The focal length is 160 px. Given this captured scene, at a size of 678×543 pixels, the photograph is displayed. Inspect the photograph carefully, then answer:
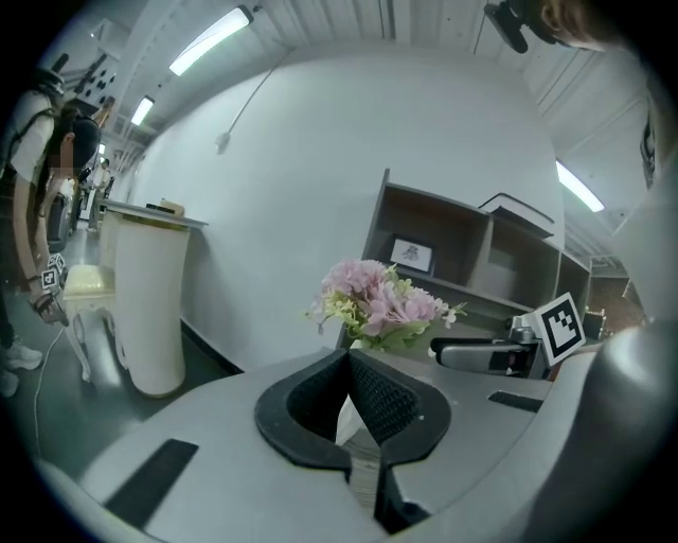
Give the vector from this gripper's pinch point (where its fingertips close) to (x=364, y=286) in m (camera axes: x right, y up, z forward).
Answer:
(0.016, 0.037, 0.054)

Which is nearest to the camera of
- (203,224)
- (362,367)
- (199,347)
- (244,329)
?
(362,367)

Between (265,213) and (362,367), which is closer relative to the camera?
(362,367)

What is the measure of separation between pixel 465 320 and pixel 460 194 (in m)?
0.440

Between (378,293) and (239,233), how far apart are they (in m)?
0.752

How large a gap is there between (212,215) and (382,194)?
2.986 feet

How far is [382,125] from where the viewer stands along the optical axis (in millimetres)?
526

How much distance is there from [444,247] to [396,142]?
0.450 metres

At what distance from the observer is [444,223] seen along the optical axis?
46.4cm

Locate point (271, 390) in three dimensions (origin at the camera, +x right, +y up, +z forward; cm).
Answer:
(-3.0, -5.1, 5.5)

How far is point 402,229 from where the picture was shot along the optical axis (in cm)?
49.9

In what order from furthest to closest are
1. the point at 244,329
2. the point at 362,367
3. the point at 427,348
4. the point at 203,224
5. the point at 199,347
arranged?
the point at 199,347
the point at 244,329
the point at 203,224
the point at 427,348
the point at 362,367

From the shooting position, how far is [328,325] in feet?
1.846

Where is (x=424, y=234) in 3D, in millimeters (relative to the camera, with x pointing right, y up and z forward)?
(270, 119, 482)

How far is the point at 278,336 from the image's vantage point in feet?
2.019

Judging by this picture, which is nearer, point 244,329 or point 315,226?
point 315,226

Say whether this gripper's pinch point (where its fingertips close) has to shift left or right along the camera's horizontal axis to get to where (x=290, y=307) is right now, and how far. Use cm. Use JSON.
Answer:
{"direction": "left", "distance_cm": 20.7}

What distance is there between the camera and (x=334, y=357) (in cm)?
9.4

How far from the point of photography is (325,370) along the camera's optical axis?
0.262 feet

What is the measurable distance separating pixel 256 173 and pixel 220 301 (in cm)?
67.0

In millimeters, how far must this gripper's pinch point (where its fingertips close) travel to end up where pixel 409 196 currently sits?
432

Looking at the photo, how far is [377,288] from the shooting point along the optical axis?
0.550ft

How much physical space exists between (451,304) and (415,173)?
47.6cm

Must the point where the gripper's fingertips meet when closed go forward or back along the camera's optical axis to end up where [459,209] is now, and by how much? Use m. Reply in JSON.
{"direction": "forward", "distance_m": 0.253}

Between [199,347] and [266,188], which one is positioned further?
[199,347]

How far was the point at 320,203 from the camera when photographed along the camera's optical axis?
0.579m

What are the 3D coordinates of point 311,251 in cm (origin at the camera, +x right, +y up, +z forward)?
(-11.0, 7.2, 58.3)
